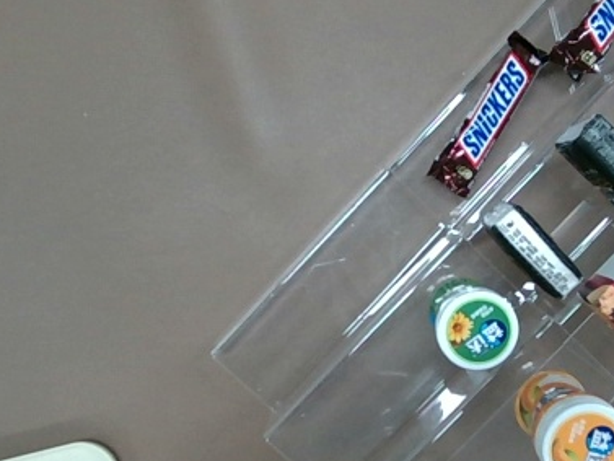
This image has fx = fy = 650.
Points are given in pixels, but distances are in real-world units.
The distance of pixel [20, 282] from pixel [197, 30] is about twenty-seven centimetres.
The distance of pixel [139, 294] from pixel [149, 375] is about seven centimetres.
The distance of pixel [538, 246] from pixel [246, 238] is about twenty-seven centimetres.
Depth-wise, of pixel [538, 246] and pixel [20, 282], the nearer is pixel [538, 246].
The image puts pixel [197, 30] at a depth of fifty-nine centimetres.
